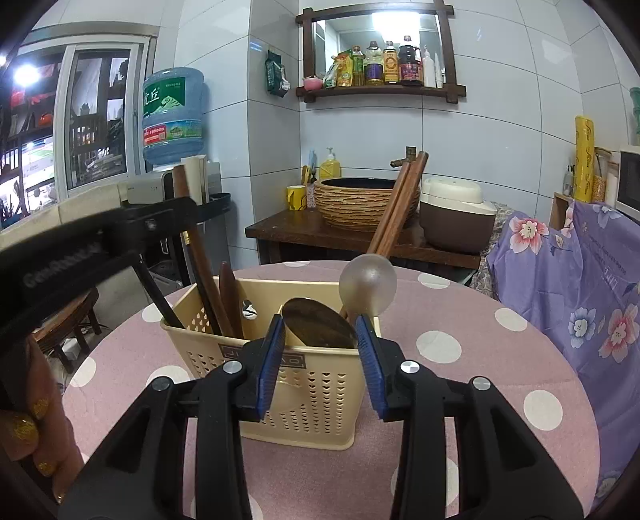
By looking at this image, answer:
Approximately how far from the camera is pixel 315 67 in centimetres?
93.1

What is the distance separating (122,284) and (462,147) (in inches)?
62.49

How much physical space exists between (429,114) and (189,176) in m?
0.975

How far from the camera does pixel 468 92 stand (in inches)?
28.75

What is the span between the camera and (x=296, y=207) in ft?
3.512

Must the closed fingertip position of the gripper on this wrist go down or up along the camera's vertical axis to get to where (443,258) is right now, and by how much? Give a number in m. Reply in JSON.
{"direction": "up", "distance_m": 0.035}

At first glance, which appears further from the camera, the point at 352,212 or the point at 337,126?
the point at 337,126

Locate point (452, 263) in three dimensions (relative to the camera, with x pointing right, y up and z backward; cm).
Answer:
(36.6, -1.6, -61.4)

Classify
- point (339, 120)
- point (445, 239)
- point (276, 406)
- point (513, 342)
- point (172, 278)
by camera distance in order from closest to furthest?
point (276, 406) → point (513, 342) → point (445, 239) → point (172, 278) → point (339, 120)

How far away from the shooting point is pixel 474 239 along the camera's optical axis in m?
0.562

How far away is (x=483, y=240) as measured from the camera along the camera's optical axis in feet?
1.853

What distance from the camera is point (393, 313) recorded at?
38.7 cm

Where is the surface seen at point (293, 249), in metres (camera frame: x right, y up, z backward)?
(-0.099, 0.034, -0.907)

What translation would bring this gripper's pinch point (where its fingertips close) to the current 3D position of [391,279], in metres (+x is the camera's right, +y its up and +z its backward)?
(0.040, 0.024, -0.009)

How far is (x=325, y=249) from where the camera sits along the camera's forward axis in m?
0.909

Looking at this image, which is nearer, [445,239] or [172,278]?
[445,239]

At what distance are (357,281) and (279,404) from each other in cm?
10.5

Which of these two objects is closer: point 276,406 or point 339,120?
point 276,406

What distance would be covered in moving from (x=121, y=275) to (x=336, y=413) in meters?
1.090

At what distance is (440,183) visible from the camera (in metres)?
0.564

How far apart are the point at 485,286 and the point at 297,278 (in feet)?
1.709

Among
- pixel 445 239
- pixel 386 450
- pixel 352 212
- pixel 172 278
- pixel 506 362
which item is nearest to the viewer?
pixel 386 450

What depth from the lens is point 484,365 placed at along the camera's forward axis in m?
0.259

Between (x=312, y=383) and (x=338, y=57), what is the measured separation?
3.907 feet

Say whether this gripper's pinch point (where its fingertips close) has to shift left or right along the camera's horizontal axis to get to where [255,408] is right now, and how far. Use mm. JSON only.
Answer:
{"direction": "left", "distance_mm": 22}

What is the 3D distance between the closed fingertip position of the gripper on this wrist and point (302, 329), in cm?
1.2

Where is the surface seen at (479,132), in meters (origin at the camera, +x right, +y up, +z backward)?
(0.678, 0.537, -0.790)
